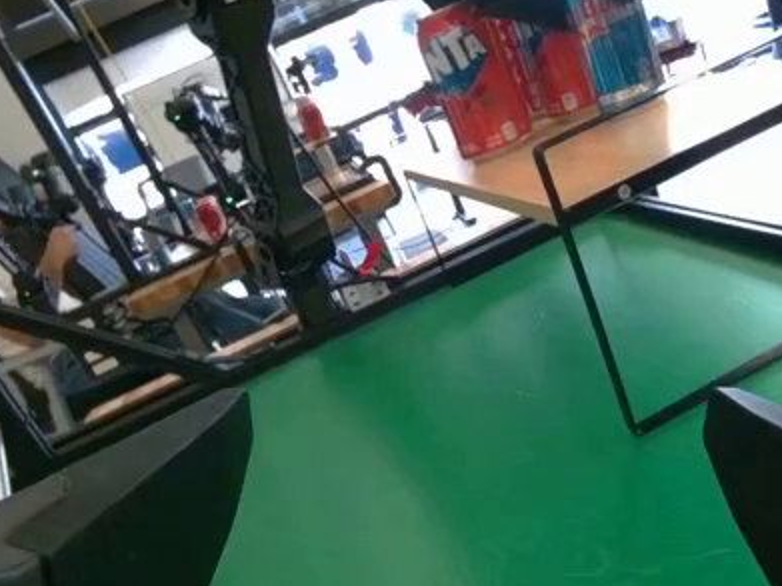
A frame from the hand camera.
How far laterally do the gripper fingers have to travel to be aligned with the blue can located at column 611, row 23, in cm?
12 centimeters right
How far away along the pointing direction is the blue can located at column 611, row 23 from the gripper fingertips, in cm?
42 centimeters
